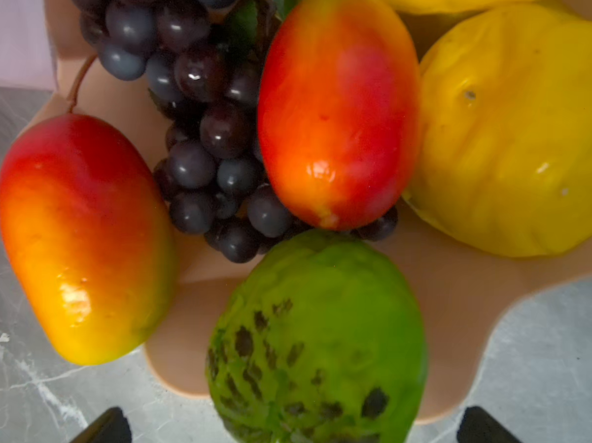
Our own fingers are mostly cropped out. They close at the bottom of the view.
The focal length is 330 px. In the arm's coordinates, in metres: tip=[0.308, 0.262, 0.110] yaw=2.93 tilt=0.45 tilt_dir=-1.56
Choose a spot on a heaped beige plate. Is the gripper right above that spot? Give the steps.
Heaped beige plate: pixel (492, 286)
Going straight down, the gripper lands at: (302, 427)
Gap right in the image ≈ 0.073 m
Gap up in the image ≈ 0.031 m
Image right, in the arm's axes = (cos(yaw), sin(yaw)) = (cos(2.93), sin(2.93)) = (-0.978, 0.210)
Image up, in the arm's axes = (-sin(yaw), cos(yaw)) = (-0.210, -0.978)
Move = gap right × image right + gap up × image up = 0.073 × (-0.978, 0.210) + 0.031 × (-0.210, -0.978) = (-0.078, -0.015) m
Target = tip + move = (0.308, 0.262) + (-0.078, -0.015) = (0.230, 0.247) m
Length of the move = √((-0.078)² + (-0.015)²) = 0.079 m
Lined up (within 0.02 m)? 0.079 ≥ 0.02, so no
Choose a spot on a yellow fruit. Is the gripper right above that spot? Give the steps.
Yellow fruit: pixel (535, 83)
Going straight down, the gripper lands at: (302, 427)
Gap right in the image ≈ 0.061 m
Gap up in the image ≈ 0.090 m
Image right, in the arm's axes = (cos(yaw), sin(yaw)) = (cos(2.93), sin(2.93)) = (-0.978, 0.210)
Image up, in the arm's axes = (-sin(yaw), cos(yaw)) = (-0.210, -0.978)
Move = gap right × image right + gap up × image up = 0.061 × (-0.978, 0.210) + 0.090 × (-0.210, -0.978) = (-0.079, -0.075) m
Target = tip + move = (0.308, 0.262) + (-0.079, -0.075) = (0.229, 0.187) m
Length of the move = √((-0.079)² + (-0.075)²) = 0.109 m
Lined up (within 0.02 m)? 0.109 ≥ 0.02, so no
